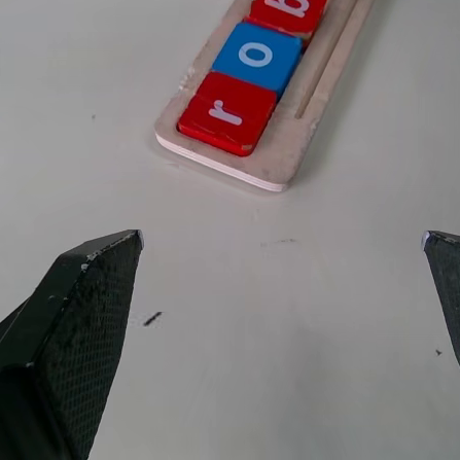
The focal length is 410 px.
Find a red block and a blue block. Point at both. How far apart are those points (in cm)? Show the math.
Red block: pixel (227, 114), depth ≈ 16.2 cm
Blue block: pixel (259, 56), depth ≈ 17.4 cm
Gap across the image ≈ 3.1 cm
Depth gap = 17.4 - 16.2 = 1.2 cm
Total distance = sqrt(gap across the image^2 + depth gap^2) = sqrt(3.1^2 + 1.2^2) = 3.3 cm
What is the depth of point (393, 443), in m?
0.131
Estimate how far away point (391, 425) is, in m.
0.133
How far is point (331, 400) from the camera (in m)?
0.137
